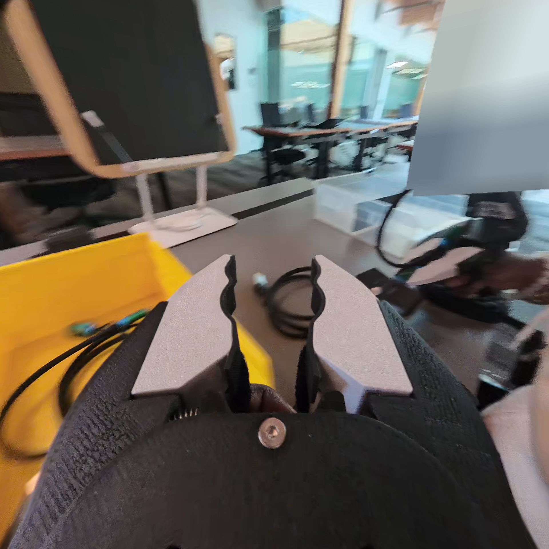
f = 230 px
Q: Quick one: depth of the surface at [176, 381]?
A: It's about 0.06 m away.
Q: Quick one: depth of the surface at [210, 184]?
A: It's about 3.42 m away.
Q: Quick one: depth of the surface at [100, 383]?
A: It's about 0.06 m away.
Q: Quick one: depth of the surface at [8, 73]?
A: It's about 3.16 m away.
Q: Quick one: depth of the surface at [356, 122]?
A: It's about 3.91 m away.
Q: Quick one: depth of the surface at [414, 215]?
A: It's about 0.43 m away.
